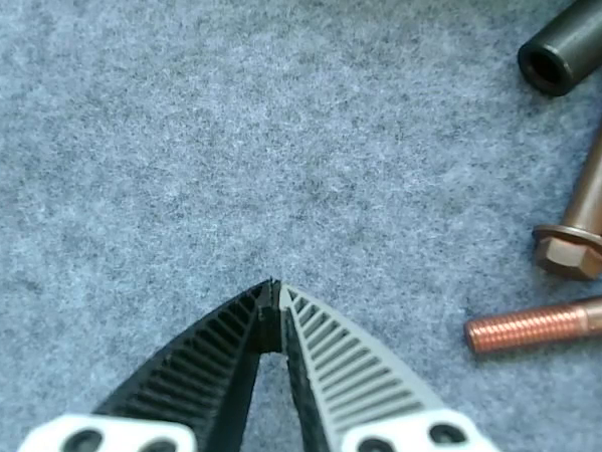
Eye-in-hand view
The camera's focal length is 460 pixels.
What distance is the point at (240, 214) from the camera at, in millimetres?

About 132 mm.

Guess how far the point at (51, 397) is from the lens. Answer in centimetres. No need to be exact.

Maybe 13 cm.

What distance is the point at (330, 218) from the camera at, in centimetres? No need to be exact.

Looks like 13 cm.

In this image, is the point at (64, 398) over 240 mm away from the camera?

No.

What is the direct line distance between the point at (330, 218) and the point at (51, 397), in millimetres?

Somewhere around 97 mm.

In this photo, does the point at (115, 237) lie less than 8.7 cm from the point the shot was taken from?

No.

